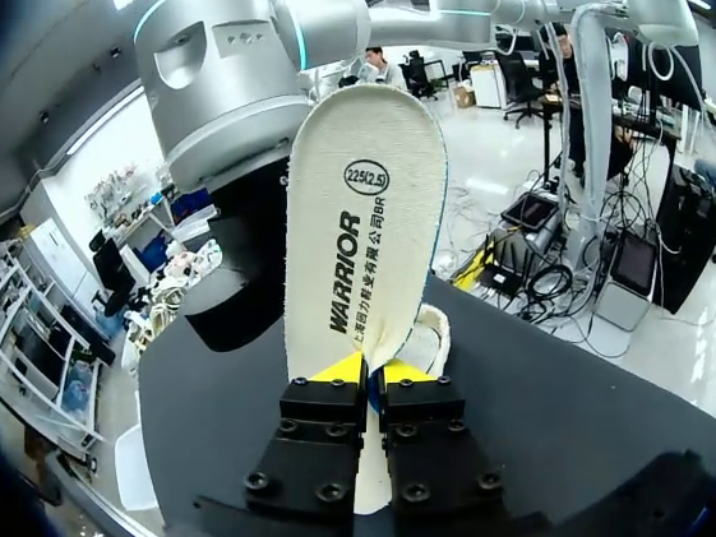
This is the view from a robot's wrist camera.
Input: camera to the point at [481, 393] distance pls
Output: 0.27 m
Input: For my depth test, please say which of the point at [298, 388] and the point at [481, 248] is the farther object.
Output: The point at [481, 248]
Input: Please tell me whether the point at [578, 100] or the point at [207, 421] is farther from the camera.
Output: The point at [578, 100]
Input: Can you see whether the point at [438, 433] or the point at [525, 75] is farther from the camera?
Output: The point at [525, 75]
